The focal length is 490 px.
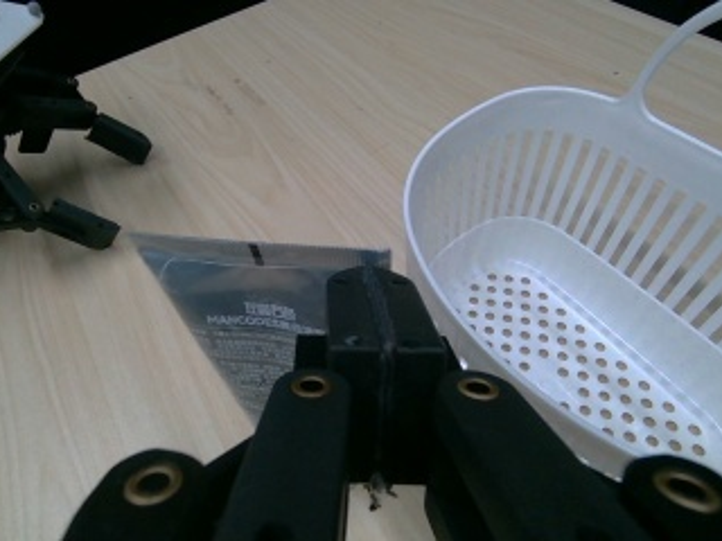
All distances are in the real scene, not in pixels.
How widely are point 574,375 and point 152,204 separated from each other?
274mm

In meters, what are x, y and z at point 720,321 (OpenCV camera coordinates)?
(0.139, 0.020, 0.202)

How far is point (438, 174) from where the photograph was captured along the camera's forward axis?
200 millimetres

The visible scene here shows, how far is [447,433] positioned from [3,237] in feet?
1.172

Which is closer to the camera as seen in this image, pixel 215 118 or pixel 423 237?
pixel 423 237

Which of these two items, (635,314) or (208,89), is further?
(208,89)

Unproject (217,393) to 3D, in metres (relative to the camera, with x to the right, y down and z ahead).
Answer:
(-0.072, 0.061, 0.239)

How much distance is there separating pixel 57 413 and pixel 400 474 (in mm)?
226

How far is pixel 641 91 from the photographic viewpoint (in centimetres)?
18.4

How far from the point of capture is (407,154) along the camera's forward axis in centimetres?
33.9

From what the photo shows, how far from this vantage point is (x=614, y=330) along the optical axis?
0.797 ft

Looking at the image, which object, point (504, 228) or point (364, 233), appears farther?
point (364, 233)

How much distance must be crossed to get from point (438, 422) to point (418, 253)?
8.7 cm

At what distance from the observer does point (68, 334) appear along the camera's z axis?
26.4 cm

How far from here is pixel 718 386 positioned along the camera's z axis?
21.1 centimetres

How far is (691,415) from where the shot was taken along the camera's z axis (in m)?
0.219

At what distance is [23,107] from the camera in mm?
284

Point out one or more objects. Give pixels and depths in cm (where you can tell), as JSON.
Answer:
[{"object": "basket", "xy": [540, 170], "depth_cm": 22.9}, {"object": "pouch", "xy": [233, 294]}]
